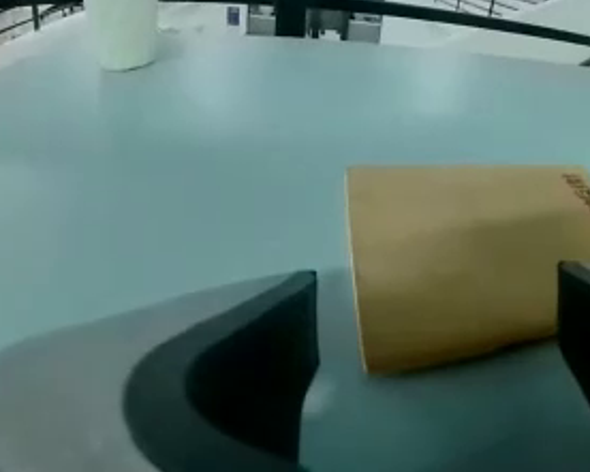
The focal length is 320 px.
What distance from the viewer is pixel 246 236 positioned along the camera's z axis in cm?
16.3

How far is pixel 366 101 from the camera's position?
269 millimetres

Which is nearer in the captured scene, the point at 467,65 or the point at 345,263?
the point at 345,263

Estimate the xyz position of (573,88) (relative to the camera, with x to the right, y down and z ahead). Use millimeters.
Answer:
(383, -187, 305)

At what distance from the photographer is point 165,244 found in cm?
16.1

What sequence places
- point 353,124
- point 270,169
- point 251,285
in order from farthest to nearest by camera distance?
point 353,124, point 270,169, point 251,285

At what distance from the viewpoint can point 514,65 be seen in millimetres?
375

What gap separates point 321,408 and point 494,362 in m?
0.061

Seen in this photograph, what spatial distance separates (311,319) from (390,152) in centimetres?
15.2

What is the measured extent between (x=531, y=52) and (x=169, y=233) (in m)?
2.814

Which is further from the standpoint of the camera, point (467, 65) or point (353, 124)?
point (467, 65)

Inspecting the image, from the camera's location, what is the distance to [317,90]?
0.932 ft

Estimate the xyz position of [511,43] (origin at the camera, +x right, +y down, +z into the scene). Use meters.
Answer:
(1.593, -1.418, 1.772)

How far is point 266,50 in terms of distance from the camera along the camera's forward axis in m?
0.374

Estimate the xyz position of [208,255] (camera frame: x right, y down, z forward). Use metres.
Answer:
(-0.038, 0.009, 0.156)

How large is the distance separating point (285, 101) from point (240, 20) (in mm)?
6865

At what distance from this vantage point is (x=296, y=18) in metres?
0.555

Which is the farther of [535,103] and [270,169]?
[535,103]

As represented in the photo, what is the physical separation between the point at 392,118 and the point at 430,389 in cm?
20.5

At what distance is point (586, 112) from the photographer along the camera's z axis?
0.250 meters

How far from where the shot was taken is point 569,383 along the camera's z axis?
3.66 inches

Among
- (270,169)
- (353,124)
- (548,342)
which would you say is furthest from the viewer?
(353,124)

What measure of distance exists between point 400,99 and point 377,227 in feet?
0.631
